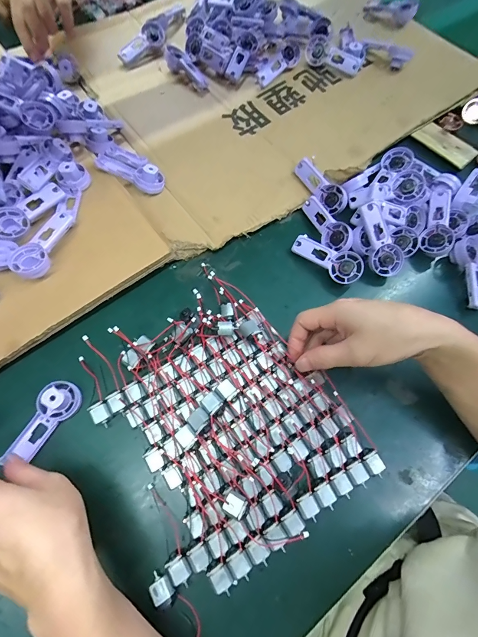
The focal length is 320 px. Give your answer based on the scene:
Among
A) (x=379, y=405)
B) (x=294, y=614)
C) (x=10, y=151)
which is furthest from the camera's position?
(x=10, y=151)

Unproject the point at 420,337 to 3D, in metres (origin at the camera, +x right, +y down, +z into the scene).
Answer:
(0.154, 0.016, 0.276)

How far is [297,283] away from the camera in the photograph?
429 mm

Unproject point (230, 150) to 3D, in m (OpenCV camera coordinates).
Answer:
(-0.013, -0.255, 0.491)

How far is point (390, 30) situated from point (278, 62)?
232mm

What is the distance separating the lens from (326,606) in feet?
0.962

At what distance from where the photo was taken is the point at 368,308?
0.294 meters

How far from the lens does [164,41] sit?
0.569m

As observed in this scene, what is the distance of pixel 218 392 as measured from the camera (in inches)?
13.10

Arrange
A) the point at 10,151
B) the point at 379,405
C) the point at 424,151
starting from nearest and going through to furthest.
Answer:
the point at 379,405 → the point at 10,151 → the point at 424,151

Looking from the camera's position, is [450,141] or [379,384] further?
[450,141]

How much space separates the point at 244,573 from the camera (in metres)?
0.290

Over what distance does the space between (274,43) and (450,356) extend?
1.951 ft

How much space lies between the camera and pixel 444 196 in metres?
0.429

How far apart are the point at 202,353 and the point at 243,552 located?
0.192 metres

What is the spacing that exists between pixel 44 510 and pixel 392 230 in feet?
1.519

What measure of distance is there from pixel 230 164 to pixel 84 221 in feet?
0.736

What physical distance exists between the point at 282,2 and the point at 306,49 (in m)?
0.140

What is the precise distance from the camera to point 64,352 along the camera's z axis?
0.374 m

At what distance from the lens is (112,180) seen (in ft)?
1.428

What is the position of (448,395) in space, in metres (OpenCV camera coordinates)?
(0.204, 0.075, 0.315)

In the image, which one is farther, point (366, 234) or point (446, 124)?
point (446, 124)

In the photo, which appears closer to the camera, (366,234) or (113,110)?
(366,234)
